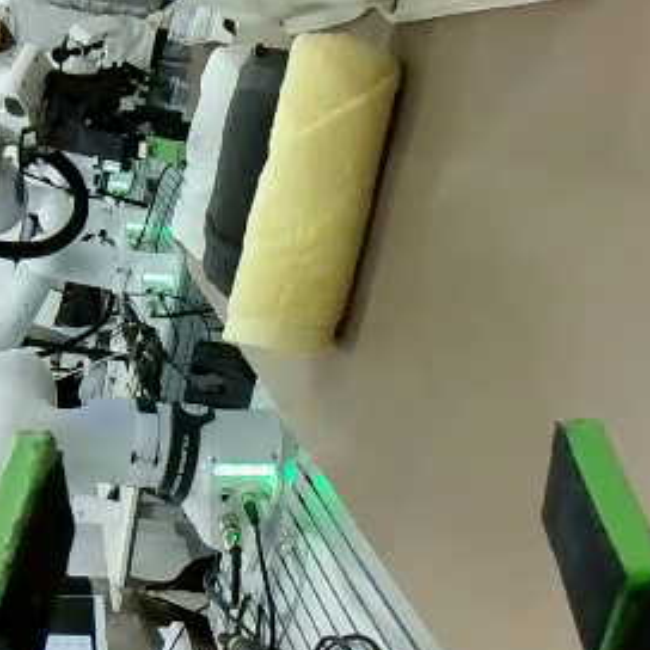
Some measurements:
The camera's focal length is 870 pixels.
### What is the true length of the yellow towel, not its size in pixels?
20.9 centimeters

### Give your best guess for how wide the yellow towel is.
7.4 centimeters

